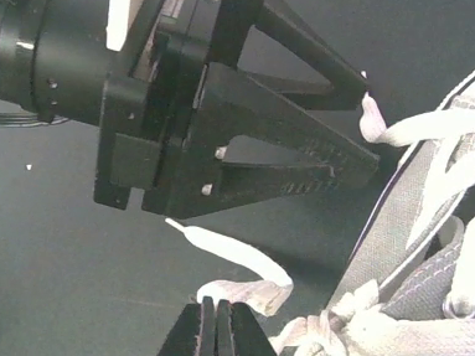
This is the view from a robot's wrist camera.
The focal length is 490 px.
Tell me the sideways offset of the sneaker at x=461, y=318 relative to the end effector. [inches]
2.5 in to the right.
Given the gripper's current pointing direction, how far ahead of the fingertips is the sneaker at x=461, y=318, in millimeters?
24 mm.
